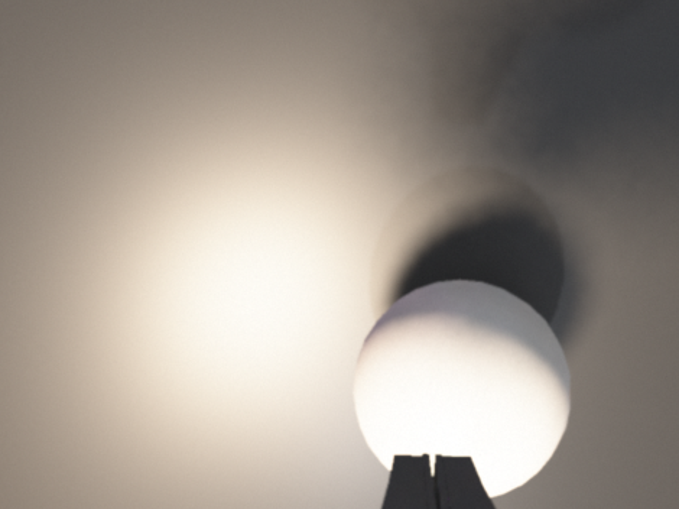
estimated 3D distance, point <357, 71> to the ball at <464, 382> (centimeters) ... 8.8
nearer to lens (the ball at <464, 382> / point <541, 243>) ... ball at <464, 382>
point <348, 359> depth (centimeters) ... 20.1
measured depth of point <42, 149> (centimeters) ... 19.1
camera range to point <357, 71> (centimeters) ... 17.4
